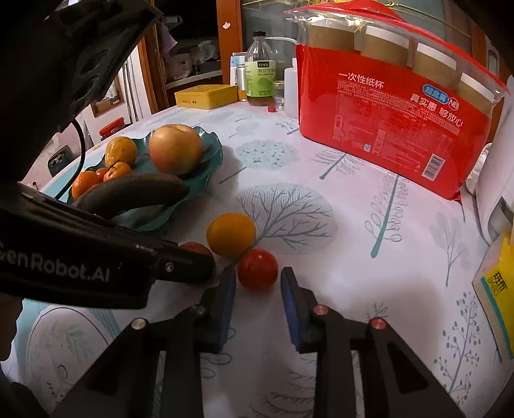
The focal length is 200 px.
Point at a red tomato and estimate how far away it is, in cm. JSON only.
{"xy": [257, 267], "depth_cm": 11.8}
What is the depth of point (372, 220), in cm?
17.1
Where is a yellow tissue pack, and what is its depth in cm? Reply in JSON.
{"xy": [206, 96], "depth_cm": 40.1}
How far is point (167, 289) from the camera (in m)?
0.132
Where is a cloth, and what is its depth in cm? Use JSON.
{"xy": [375, 244], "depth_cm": 15.2}
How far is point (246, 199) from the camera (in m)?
0.194
